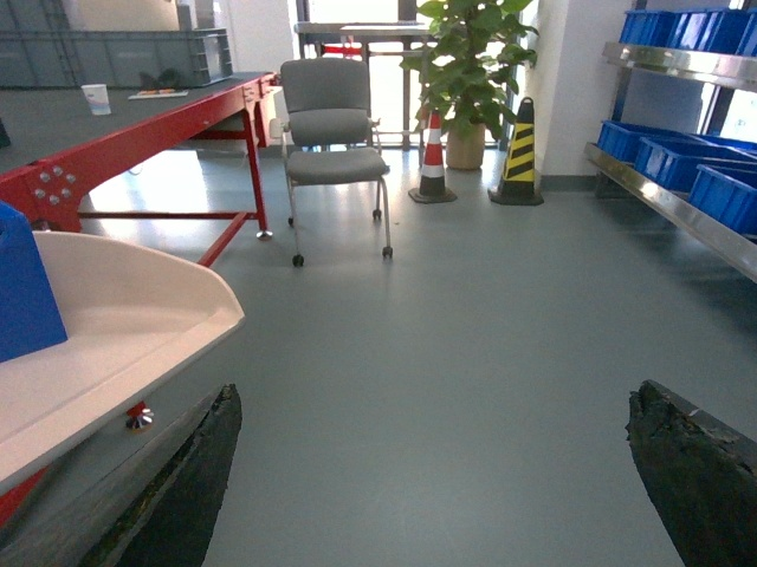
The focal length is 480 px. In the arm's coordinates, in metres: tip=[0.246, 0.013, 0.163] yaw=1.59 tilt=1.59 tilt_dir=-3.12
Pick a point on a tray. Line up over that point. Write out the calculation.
Tray: at (114, 318)
Where the gripper would land: below the picture
Gap right in the picture ≈ -0.191 m
Gap up in the picture ≈ 0.184 m
Picture right, in the arm's axes = (cos(yaw), sin(yaw)) = (cos(1.59), sin(1.59)) = (-0.019, 1.000)
Picture up, in the arm's axes = (-sin(yaw), cos(yaw)) = (-1.000, -0.019)
Move = gap right × picture right + gap up × picture up = -0.191 × (-0.019, 1.000) + 0.184 × (-1.000, -0.019) = (-0.180, -0.194) m
New position = tip + move = (0.246, 0.013) + (-0.180, -0.194) = (0.066, -0.181) m
Length of the move = √((-0.180)² + (-0.194)²) = 0.265 m
Lined up to begin with (within 0.02 m)? 0.265 ≥ 0.02, so no
